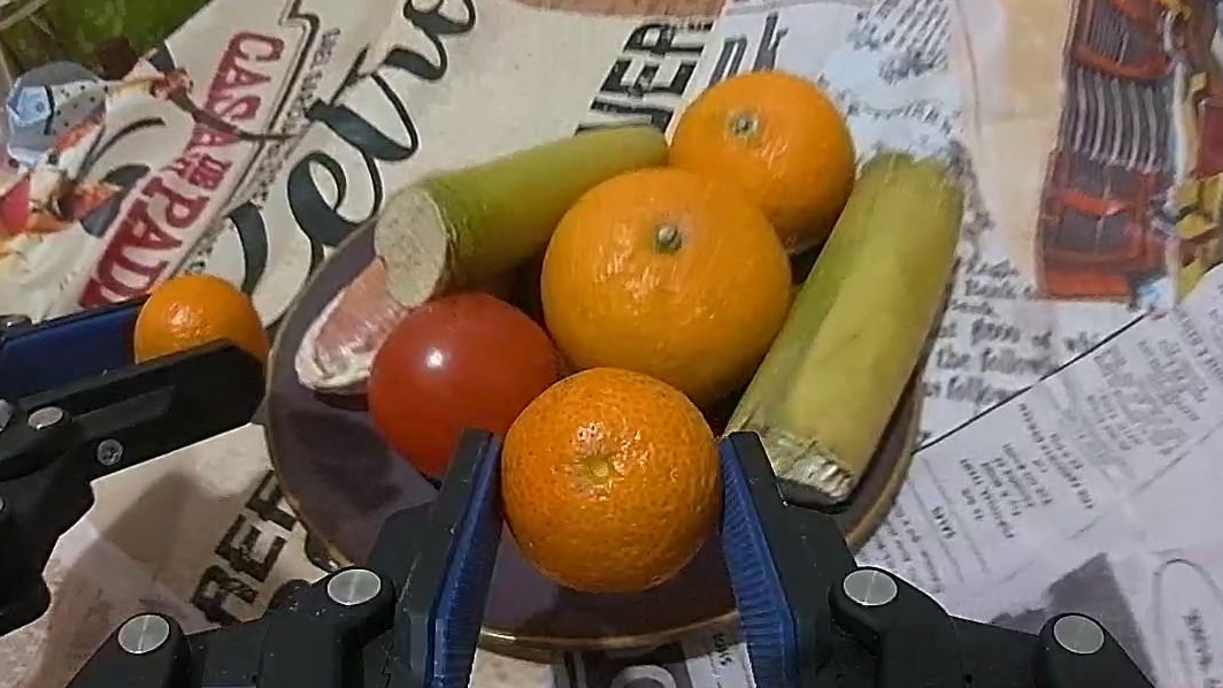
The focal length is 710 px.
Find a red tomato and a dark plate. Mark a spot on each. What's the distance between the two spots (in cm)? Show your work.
Red tomato: pixel (467, 357), depth ≈ 16.5 cm
Dark plate: pixel (346, 482), depth ≈ 17.5 cm
Offset across the image ≈ 5.1 cm
Depth offset = 17.5 - 16.5 = 1.0 cm
Total distance = √(offset across the image² + depth offset²) = √(5.1² + 1.0²) = 5.2 cm
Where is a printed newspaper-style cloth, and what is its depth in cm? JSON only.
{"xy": [1183, 435], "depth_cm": 15.1}
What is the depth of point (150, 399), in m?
0.11
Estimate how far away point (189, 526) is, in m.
0.19
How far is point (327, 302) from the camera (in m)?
0.22
